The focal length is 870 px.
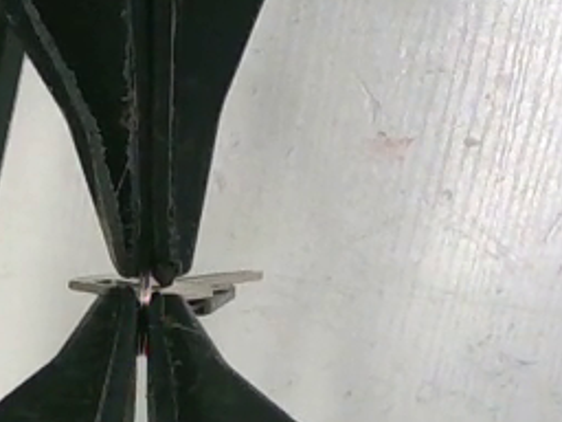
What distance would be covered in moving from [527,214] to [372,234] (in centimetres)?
4.6

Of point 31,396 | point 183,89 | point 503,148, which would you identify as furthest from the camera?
point 503,148

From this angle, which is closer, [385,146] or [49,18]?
[49,18]

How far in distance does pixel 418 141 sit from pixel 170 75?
17.3cm

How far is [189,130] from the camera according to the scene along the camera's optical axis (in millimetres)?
121

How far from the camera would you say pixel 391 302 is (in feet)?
0.906

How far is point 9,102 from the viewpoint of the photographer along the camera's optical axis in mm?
291

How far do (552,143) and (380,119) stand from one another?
51 millimetres

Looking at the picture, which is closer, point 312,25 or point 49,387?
point 49,387

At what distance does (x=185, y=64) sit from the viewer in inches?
4.38

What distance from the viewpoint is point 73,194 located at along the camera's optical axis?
0.286m

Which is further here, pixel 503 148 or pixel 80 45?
pixel 503 148

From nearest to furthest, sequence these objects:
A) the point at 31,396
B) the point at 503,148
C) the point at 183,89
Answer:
the point at 31,396, the point at 183,89, the point at 503,148

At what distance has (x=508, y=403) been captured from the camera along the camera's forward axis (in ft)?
0.895

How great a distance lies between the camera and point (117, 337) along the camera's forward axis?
11.9 centimetres

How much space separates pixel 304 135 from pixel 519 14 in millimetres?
74

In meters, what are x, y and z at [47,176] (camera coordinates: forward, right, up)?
(0.287, -0.079, 0.012)

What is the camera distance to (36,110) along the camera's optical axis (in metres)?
0.288

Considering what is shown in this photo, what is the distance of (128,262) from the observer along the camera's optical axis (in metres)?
0.139

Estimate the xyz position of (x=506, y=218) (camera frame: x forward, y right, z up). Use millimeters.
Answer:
(273, 67, -2)

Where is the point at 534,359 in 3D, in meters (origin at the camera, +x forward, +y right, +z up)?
(0.272, 0.075, -0.044)

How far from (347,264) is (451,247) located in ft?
0.104

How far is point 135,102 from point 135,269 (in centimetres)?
3.6
